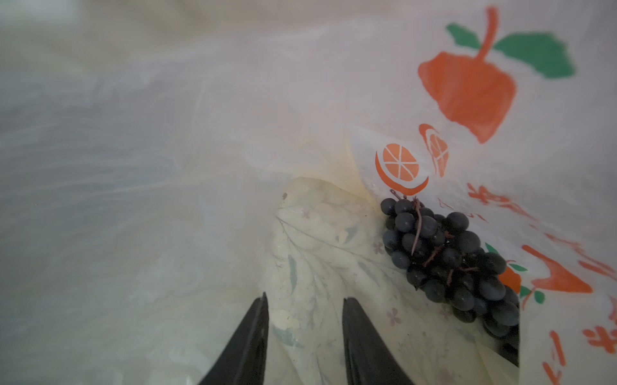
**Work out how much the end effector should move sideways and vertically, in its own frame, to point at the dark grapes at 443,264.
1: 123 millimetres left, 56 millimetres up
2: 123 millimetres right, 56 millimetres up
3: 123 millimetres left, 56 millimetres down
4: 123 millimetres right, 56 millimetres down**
4: 123 millimetres right, 56 millimetres down

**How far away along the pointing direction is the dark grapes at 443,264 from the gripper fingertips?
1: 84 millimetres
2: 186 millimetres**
1: 84 millimetres

